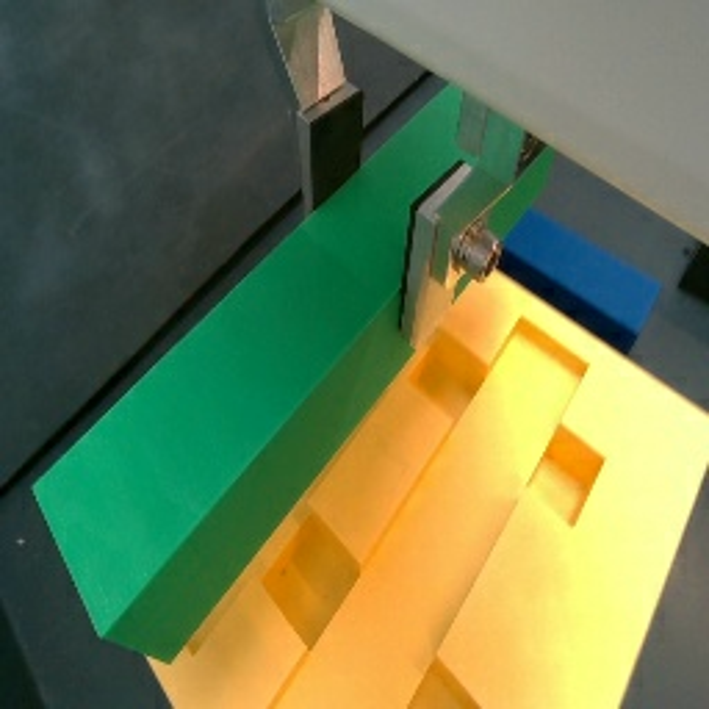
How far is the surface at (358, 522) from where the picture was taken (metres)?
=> 0.197 m
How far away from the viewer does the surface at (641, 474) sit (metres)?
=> 0.196 m
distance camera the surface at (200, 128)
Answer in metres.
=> 0.332 m
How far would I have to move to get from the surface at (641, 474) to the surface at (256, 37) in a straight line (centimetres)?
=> 35.4 cm
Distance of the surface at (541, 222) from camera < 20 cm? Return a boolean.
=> False
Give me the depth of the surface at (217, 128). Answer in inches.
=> 13.3 in
